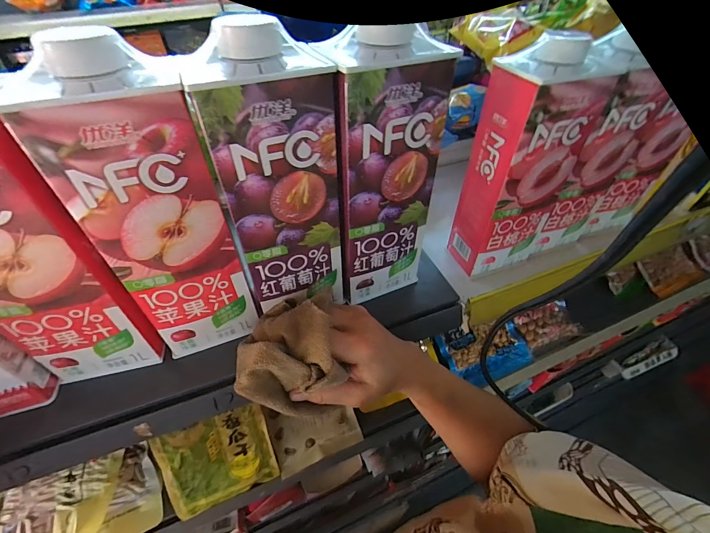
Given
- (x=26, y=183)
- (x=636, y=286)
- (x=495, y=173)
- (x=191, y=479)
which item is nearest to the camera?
(x=26, y=183)

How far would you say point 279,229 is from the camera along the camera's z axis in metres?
0.274

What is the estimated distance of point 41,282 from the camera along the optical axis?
23.6 centimetres

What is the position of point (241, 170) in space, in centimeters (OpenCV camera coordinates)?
(-7.8, -6.6, 22.9)

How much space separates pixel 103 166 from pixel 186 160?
0.148 feet

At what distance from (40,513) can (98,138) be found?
0.525m

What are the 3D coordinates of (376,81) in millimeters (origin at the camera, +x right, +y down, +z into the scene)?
(14, -121, 219)

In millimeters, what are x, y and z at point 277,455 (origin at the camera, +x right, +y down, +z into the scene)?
(-116, 285, 503)

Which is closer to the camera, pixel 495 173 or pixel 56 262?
pixel 56 262

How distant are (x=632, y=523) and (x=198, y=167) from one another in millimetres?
335

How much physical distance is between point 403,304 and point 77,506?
0.492 meters

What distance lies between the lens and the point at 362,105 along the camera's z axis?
22.6 cm

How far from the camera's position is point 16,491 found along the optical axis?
0.443m

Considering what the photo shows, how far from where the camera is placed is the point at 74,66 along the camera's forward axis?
0.607 ft

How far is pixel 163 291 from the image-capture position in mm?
275

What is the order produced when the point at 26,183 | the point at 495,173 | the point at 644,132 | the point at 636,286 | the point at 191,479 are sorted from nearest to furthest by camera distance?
1. the point at 26,183
2. the point at 495,173
3. the point at 644,132
4. the point at 191,479
5. the point at 636,286

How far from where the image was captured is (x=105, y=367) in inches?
12.32

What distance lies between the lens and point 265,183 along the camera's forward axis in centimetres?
24.2

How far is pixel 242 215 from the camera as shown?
0.828 ft

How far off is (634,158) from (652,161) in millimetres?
45

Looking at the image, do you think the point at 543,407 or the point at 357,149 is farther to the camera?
the point at 543,407

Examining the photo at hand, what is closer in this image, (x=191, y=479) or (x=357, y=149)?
(x=357, y=149)

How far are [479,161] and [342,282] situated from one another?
0.198 m
